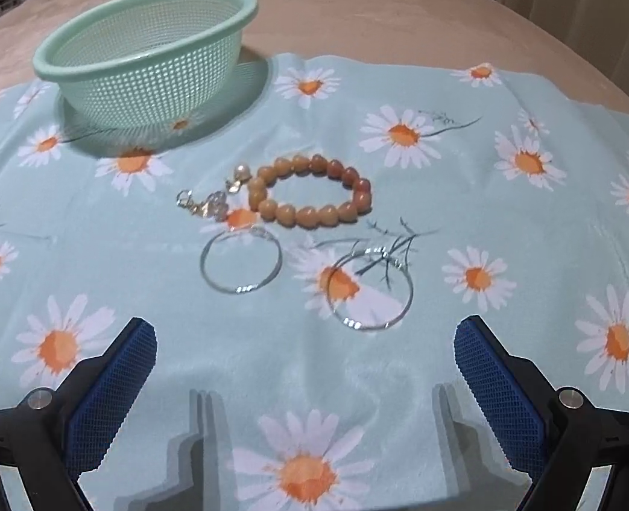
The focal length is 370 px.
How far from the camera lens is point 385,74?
31.0 centimetres

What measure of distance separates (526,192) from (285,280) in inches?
6.92

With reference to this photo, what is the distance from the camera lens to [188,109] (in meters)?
0.269

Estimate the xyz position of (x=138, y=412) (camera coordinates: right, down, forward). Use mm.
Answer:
(-77, 73, 143)

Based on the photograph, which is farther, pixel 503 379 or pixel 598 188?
pixel 598 188

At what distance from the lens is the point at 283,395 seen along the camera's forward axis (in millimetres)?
154

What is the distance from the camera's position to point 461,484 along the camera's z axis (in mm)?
130

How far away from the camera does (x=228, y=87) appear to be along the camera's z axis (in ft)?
0.987

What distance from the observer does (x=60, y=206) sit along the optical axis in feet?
0.703

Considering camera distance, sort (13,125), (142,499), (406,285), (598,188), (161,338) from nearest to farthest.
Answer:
(142,499)
(161,338)
(406,285)
(598,188)
(13,125)

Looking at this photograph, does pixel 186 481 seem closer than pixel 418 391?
Yes

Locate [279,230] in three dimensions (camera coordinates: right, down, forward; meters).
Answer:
(-0.020, -0.014, 0.212)

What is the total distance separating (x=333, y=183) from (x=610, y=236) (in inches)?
7.81

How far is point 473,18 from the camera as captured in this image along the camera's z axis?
481 mm

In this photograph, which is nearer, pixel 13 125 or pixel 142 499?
pixel 142 499

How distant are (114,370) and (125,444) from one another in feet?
0.271

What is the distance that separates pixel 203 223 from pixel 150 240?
0.034 metres

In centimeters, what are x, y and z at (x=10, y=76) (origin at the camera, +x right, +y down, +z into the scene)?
(-43.4, -24.2, 34.7)

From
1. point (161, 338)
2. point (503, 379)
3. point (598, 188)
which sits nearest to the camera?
point (503, 379)

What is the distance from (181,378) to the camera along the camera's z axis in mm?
154

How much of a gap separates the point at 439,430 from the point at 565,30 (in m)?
1.442

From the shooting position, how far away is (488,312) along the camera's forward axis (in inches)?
6.86

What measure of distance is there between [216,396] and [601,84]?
63.1cm
